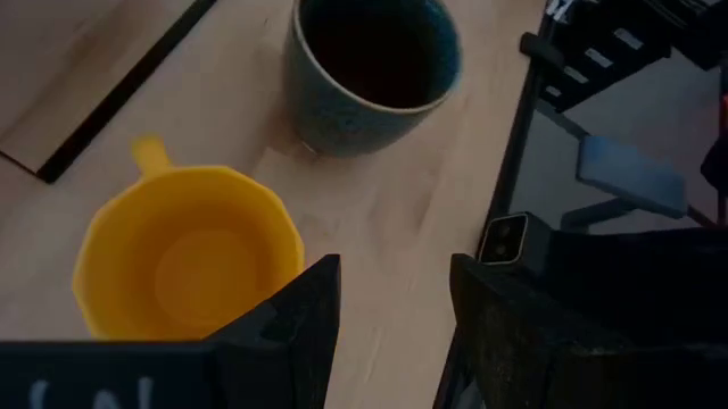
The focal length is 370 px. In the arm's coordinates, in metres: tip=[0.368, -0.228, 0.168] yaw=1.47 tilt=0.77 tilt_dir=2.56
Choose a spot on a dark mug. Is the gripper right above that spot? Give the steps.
Dark mug: at (372, 49)
Spot straight below the gripper: (283, 304)
Gap right in the image ≈ 0.037 m
Gap up in the image ≈ 0.175 m
Image right, in the arm's axes = (cos(yaw), sin(yaw)) = (cos(1.47), sin(1.47)) = (0.101, 0.995)
Image up, in the arm's axes = (-sin(yaw), cos(yaw)) = (-0.995, 0.101)
Move = gap right × image right + gap up × image up = 0.037 × (0.101, 0.995) + 0.175 × (-0.995, 0.101) = (-0.170, 0.054) m
Target = tip + move = (0.368, -0.228) + (-0.170, 0.054) = (0.198, -0.174) m
Distance to move = √((-0.170)² + 0.054²) = 0.178 m
Lined up (within 0.02 m)? 0.178 ≥ 0.02, so no
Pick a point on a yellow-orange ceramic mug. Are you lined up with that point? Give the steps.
Yellow-orange ceramic mug: at (190, 255)
Spot straight below the gripper: (283, 304)
Gap right in the image ≈ -0.063 m
Gap up in the image ≈ 0.029 m
Image right, in the arm's axes = (cos(yaw), sin(yaw)) = (cos(1.47), sin(1.47)) = (0.101, 0.995)
Image up, in the arm's axes = (-sin(yaw), cos(yaw)) = (-0.995, 0.101)
Move = gap right × image right + gap up × image up = -0.063 × (0.101, 0.995) + 0.029 × (-0.995, 0.101) = (-0.035, -0.060) m
Target = tip + move = (0.368, -0.228) + (-0.035, -0.060) = (0.333, -0.288) m
Distance to move = √((-0.035)² + (-0.060)²) = 0.069 m
Lined up (within 0.02 m)? 0.069 ≥ 0.02, so no
